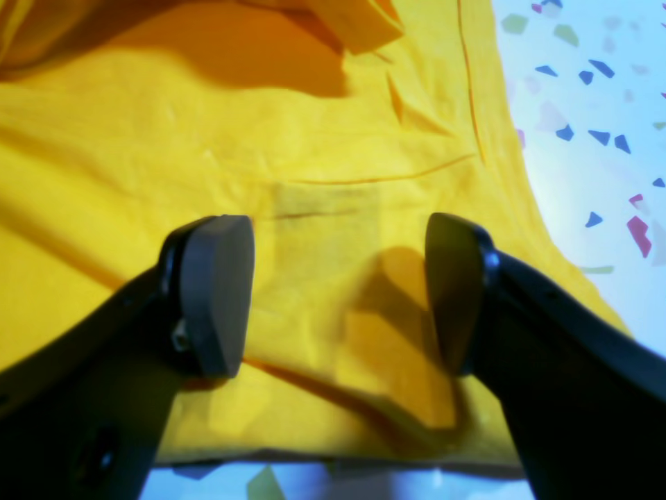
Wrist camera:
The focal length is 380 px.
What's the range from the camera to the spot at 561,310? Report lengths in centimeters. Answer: 6.9 centimeters
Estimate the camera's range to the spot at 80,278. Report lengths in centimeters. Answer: 10.9 centimeters
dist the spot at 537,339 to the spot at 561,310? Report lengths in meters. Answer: 0.007 meters
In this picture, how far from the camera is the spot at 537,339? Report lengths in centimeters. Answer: 6.9 centimeters
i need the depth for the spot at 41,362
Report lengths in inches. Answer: 2.4 inches
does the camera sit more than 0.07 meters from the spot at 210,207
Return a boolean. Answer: True
